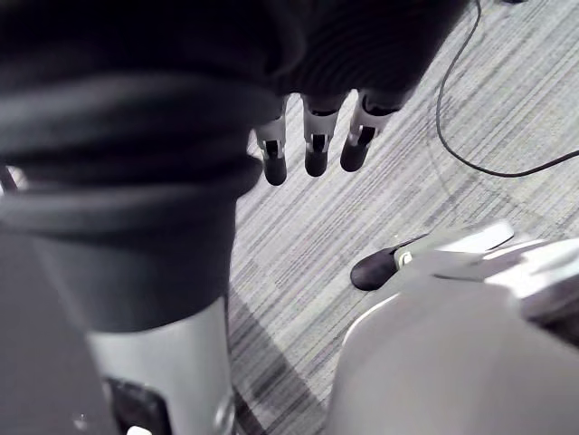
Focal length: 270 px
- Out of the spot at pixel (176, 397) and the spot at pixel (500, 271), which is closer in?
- The spot at pixel (176, 397).
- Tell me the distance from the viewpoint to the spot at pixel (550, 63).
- 51.1cm.
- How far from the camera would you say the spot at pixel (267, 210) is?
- 69.0cm.
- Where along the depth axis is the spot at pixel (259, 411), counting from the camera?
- 62.9cm.
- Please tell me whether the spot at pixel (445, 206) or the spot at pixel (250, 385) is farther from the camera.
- The spot at pixel (250, 385).
